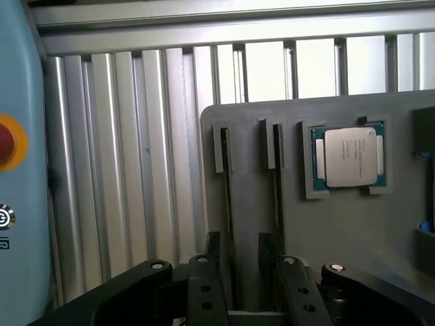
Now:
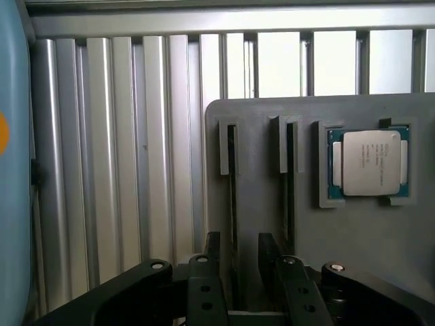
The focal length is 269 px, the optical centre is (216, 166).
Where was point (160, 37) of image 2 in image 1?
[158, 51]
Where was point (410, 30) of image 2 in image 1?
[382, 36]
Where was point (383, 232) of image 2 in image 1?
[366, 219]
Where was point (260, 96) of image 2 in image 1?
[250, 100]
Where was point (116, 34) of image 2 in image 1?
[118, 50]
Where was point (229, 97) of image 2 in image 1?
[221, 102]
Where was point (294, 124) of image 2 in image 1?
[279, 125]
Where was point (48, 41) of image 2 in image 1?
[57, 58]
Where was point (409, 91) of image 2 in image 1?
[384, 90]
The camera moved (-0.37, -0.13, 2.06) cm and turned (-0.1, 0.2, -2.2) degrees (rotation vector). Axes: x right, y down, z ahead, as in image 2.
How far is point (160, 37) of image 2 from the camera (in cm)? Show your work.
Same point in image 1: (158, 51)
Lens distortion: small
Corrected for the turn = (158, 51) rotated by (0.1, -0.2, 2.2) degrees = (161, 48)
Disparity in y = 48 - 37 = 11 px
Pixels from centre = 48 - 166 = -118 px
Depth = (focal length * move down - pixels from centre * move ahead) / disparity = (269 * (-0.13) - (-118) * 2.06) / 11 = (-34.97 - (-243.08)) / 11 = 208.11 / 11 = 18.9 cm
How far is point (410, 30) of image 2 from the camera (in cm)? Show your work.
Same point in image 1: (382, 36)
Lens distortion: small
Corrected for the turn = (382, 36) rotated by (0.1, -0.2, 2.2) degrees = (386, 42)
Disparity in x = 386 - 410 = -24 px
Pixels from centre = 386 - 216 = 170 px
Depth = (focal length * move right - pixels from centre * move ahead) / disparity = (269 * (-0.37) - 170 * 2.06) / (-24) = (-99.53 - 350.2) / (-24) = -449.73 / (-24) = 18.7 cm
